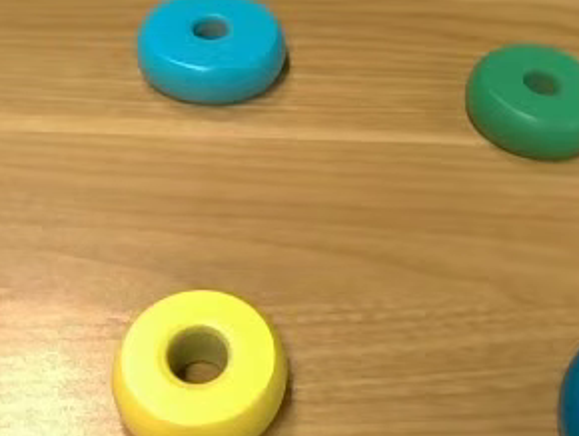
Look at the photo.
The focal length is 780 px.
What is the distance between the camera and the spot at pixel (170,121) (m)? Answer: 0.313
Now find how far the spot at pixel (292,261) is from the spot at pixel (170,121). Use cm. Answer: 8.4
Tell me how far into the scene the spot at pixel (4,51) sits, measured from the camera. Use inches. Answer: 13.2
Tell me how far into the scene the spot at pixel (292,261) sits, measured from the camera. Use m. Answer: 0.271
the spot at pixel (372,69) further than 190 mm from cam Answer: yes
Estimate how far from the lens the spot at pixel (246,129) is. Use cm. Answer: 31.2
